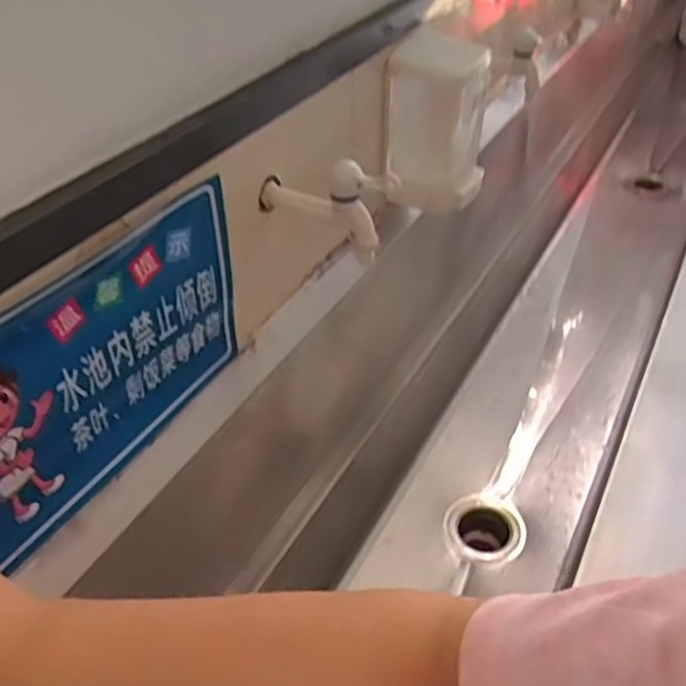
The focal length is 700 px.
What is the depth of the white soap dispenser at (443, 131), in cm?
89.1
